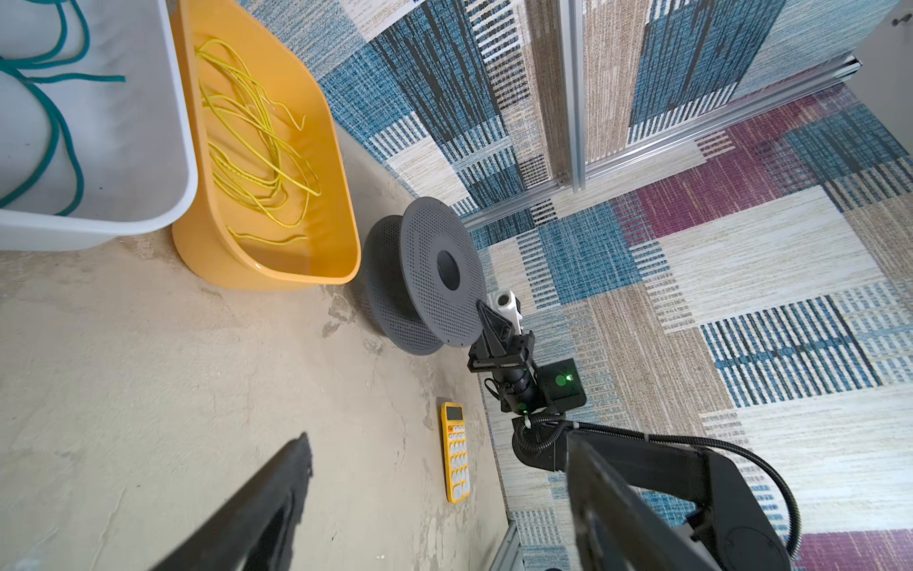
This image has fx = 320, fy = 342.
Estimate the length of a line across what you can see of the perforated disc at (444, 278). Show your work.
Physical size ≈ 19.7 cm
Edge pixels: (418, 199), (467, 346)
Size in the image = √((467 - 418)² + (346 - 199)²) = 155 px
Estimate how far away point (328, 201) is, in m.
0.371
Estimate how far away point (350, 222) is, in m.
0.360
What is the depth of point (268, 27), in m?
0.426
